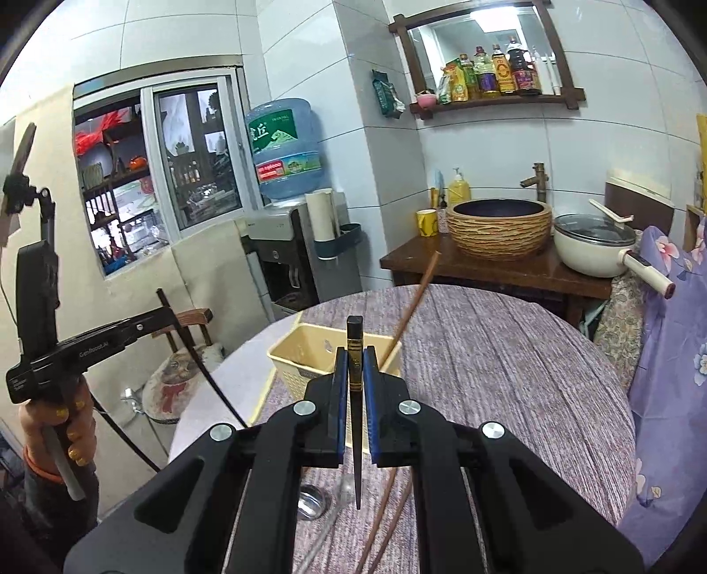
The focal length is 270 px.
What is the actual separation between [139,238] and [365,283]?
1.018 metres

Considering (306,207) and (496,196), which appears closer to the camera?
(306,207)

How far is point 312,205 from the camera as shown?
2.798 feet

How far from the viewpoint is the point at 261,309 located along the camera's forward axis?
3.910ft

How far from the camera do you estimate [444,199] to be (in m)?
1.059

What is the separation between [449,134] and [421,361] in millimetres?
1015

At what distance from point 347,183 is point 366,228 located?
0.193m

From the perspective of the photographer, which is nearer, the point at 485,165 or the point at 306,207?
the point at 306,207

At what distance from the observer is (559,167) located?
76.0cm

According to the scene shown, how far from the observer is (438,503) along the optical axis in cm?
4.1

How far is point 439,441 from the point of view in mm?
61

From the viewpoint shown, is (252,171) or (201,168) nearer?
(201,168)

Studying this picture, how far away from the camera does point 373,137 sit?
2.880 feet

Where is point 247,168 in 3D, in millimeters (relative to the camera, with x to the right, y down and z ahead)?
(-473, -526, 1070)

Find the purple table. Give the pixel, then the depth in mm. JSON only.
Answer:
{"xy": [507, 352], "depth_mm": 415}

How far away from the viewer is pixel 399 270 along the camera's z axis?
940mm

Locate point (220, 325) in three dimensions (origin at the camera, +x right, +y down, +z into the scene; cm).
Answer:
(-56.1, 16.7, 104.5)

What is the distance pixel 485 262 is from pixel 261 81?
126.1 cm

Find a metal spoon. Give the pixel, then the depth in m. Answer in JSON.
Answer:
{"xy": [312, 501], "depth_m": 0.235}
